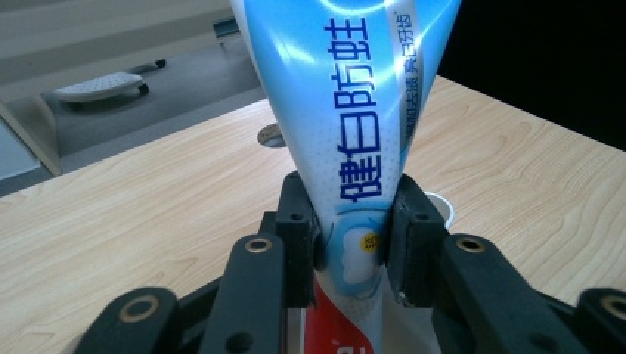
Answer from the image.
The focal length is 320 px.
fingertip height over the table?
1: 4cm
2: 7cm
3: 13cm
3

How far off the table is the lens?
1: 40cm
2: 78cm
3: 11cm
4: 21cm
4

